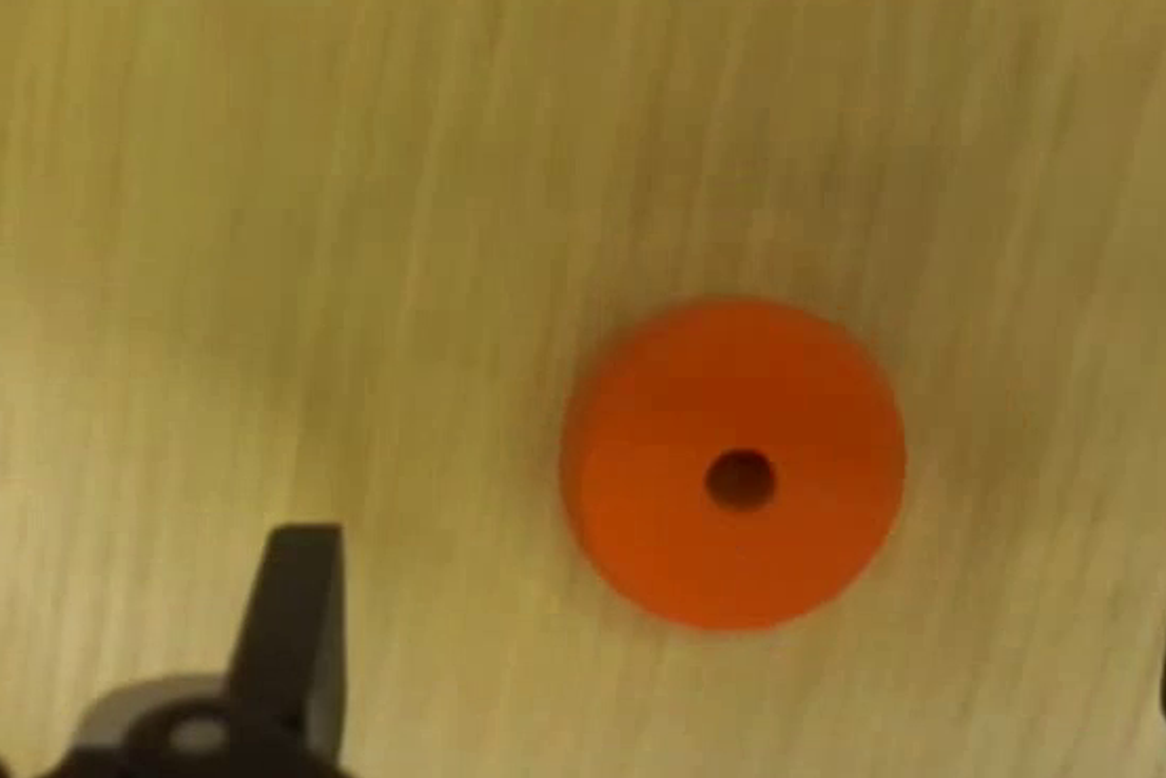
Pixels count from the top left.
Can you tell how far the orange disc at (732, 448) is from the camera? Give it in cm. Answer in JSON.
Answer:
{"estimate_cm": 16.4}
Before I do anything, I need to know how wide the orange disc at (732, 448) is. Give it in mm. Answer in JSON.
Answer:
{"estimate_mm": 36}
